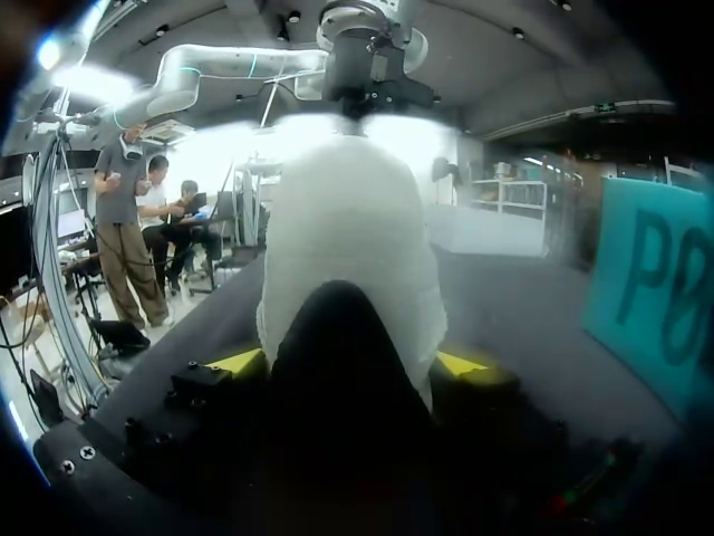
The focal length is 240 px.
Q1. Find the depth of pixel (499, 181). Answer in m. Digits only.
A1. 3.41

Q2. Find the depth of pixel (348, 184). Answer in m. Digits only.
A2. 0.08

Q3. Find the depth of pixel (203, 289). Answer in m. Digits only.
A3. 2.07

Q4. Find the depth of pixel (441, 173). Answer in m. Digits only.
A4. 4.48

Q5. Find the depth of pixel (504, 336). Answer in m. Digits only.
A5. 0.16

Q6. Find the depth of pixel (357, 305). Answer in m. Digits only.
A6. 0.08

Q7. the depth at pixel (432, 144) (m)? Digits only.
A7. 4.31

